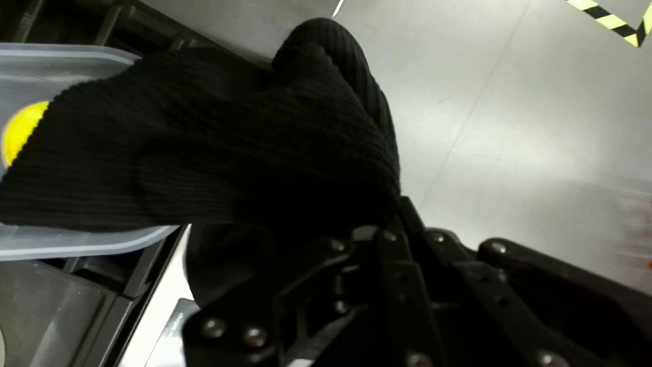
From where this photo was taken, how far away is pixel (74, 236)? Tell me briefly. It's 320 millimetres away.
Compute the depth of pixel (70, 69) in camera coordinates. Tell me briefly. Roughly 314 millimetres.
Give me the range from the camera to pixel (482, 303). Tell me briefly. The camera is 88 millimetres from pixel (482, 303).
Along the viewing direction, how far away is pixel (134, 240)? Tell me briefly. It's about 333 millimetres away.
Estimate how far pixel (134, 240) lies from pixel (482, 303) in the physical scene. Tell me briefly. My estimate is 322 millimetres.
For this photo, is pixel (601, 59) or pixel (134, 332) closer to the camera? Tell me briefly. It looks like pixel (134, 332) is nearer.
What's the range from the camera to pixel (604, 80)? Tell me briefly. Estimated at 1297 millimetres.
